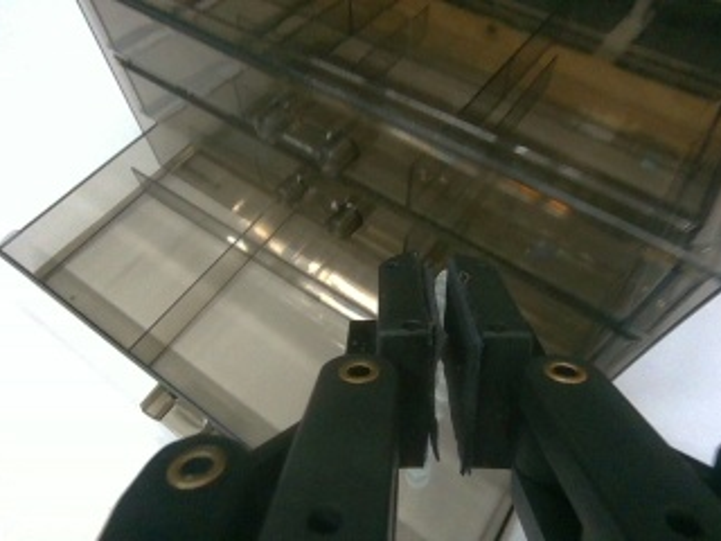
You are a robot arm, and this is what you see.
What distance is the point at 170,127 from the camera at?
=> approx. 227 mm
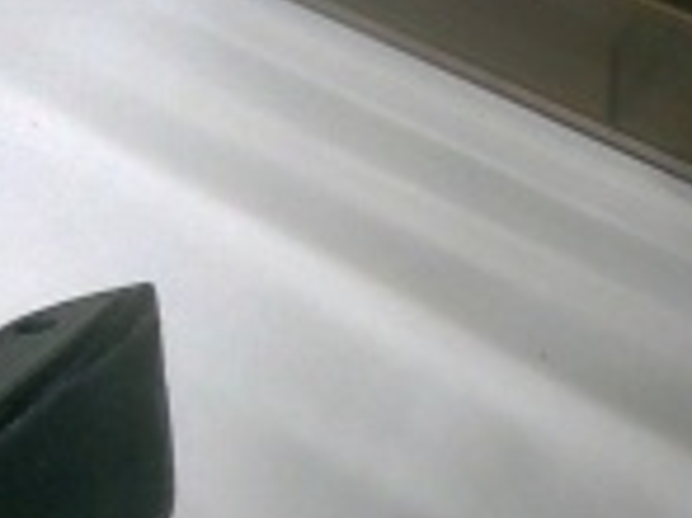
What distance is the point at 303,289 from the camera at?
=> approx. 154 mm
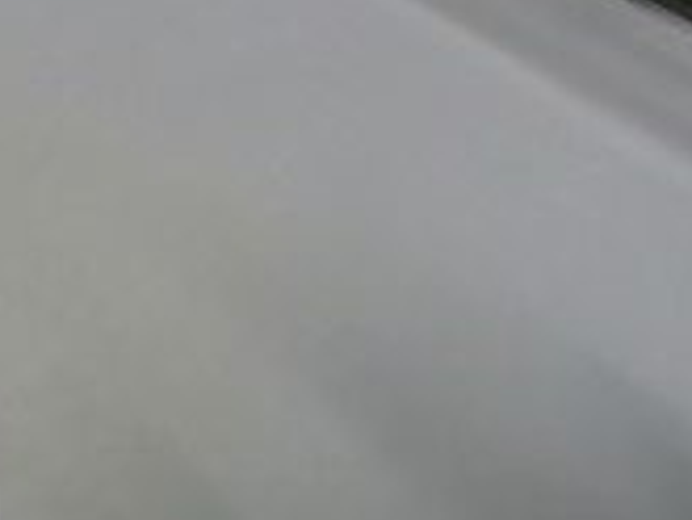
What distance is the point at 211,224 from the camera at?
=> approx. 189 mm
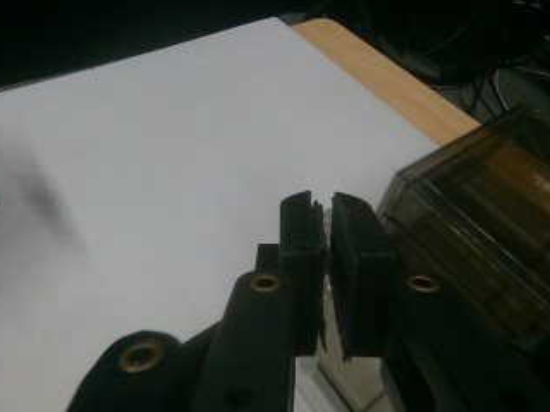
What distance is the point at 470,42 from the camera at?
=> approx. 1322 mm
